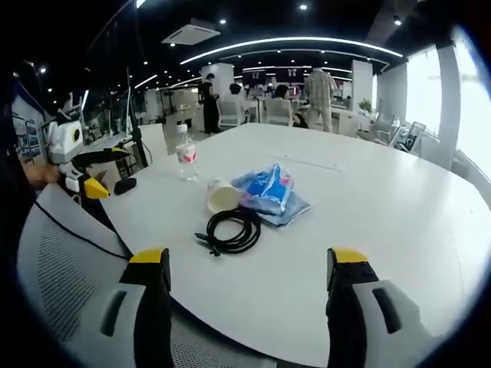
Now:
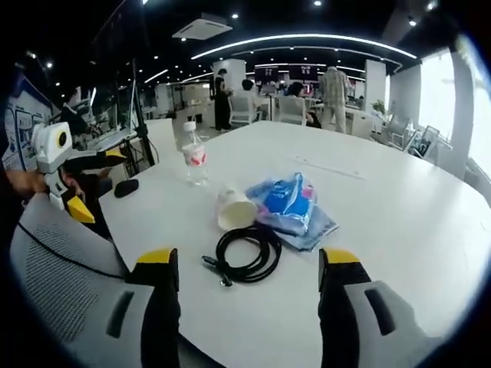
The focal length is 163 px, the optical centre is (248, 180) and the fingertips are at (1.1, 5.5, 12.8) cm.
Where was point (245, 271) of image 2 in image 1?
[231, 244]
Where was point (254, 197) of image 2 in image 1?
[239, 187]
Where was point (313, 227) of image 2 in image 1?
[289, 208]
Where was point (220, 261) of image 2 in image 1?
[210, 236]
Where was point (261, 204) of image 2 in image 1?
[244, 191]
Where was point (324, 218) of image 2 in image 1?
[299, 202]
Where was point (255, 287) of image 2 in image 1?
[240, 258]
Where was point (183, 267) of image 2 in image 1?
[177, 248]
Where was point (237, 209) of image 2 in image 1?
[223, 194]
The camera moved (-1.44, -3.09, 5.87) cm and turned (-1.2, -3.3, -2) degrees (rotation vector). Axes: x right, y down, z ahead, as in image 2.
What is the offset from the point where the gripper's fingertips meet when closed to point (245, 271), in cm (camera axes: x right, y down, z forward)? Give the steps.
Match in image 1: (231, 244)
Lens distortion: too large to triangulate
Depth ≈ 21.4 cm
Right of the camera ≈ -0.3 cm
Down from the camera ≈ 13.5 cm
Offset = (right, down, depth) - fingertips = (-0.3, 13.5, 21.4) - (1.1, 5.5, 12.8) = (-1.4, 8.0, 8.6) cm
If I closed now, would that point be between the fingertips? no
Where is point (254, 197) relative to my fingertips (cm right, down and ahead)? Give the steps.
Match in image 1: (239, 187)
Lens distortion: small
With the camera's turn undone = (239, 187) rotated by (1.2, 3.3, 2) degrees = (248, 183)
Shift in y = 183 - 197 = -14 px
Pixels from centre = 183 - 180 = 3 px
Depth = (focal length * move down - pixels from centre * move ahead) / shift = (163 * (-3.09) - 3 * 5.87) / (-14) = (-503.67 - 17.61) / (-14) = -521.28 / (-14) = 37.2 cm
Right of the camera = (x - centre x) * depth / focal length = (254 - 248) * 37.2 / 163 = 1.4 cm
Down from the camera = (y - centre y) * depth / focal length = (197 - 180) * 37.2 / 163 = 3.9 cm
Offset = (right, down, depth) - fingertips = (1.4, 3.9, 37.2) - (1.1, 5.5, 12.8) = (0.3, -1.6, 24.4) cm
If I closed now, would that point be between the fingertips? no
